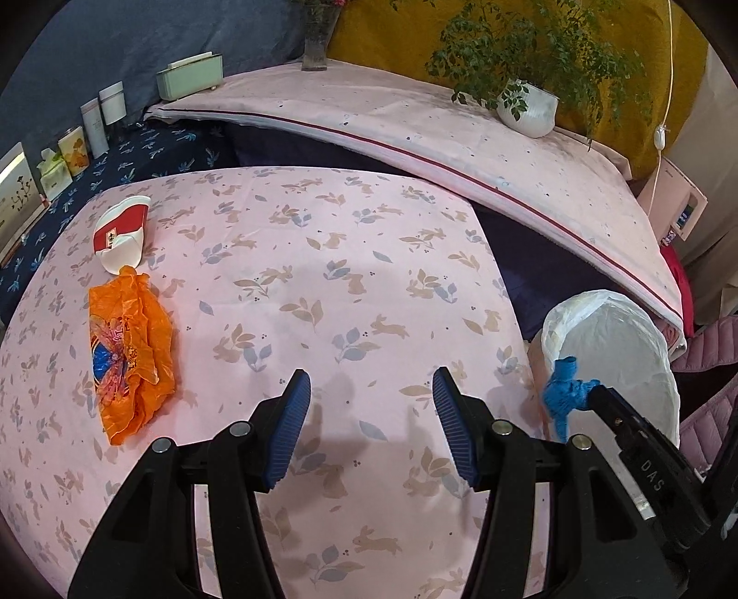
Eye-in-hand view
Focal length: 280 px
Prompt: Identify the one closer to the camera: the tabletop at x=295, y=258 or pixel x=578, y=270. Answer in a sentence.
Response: The tabletop at x=295, y=258 is closest.

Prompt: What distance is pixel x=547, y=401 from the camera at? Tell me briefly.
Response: Maybe 151 mm.

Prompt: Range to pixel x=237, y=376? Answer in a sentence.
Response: I'd say 178 mm.

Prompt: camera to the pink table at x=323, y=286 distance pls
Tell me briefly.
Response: 234 mm or so.

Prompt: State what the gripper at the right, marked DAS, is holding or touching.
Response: A crumpled blue item

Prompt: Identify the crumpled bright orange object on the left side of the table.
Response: It is a crumpled orange plastic wrapper or bag with a colourful printed design.

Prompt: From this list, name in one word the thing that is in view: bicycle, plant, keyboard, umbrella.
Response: Plant

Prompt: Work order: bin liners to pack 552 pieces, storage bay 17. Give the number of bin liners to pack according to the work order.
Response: 552 pieces

